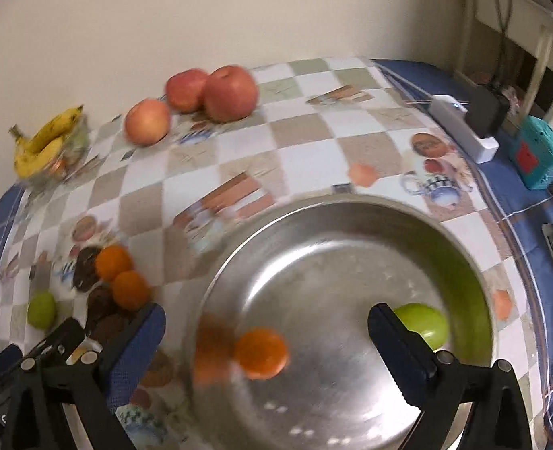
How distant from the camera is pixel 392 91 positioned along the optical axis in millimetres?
321

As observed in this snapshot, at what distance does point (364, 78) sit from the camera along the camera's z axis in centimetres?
33.8

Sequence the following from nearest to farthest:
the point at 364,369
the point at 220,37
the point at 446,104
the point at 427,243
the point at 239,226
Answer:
the point at 364,369 < the point at 427,243 < the point at 239,226 < the point at 446,104 < the point at 220,37

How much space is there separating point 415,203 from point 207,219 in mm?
204

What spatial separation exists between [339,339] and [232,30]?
1.513 ft

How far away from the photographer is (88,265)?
0.638 feet

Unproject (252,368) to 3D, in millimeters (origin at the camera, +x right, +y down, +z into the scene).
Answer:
(-15, 93, 141)

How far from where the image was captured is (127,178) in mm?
276

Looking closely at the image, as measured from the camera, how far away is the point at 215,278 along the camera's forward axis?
6.66 inches

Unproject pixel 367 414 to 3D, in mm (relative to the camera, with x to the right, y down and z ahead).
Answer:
(69, 137, 132)

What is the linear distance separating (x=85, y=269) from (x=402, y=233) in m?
0.301

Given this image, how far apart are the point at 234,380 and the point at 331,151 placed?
0.232m

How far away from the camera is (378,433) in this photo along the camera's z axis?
0.122m

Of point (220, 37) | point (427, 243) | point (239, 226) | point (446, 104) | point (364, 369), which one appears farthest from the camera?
point (220, 37)

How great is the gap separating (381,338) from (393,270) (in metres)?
0.112

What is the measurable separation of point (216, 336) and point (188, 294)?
0.172 feet

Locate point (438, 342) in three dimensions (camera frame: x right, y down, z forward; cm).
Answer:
(11.1, 7.8, 12.8)

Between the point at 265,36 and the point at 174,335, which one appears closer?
the point at 174,335

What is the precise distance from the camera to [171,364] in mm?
166

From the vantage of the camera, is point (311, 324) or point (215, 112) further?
point (215, 112)

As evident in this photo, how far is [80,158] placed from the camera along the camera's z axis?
0.348 meters

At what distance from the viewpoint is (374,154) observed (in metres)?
0.242

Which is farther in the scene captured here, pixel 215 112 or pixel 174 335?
pixel 215 112
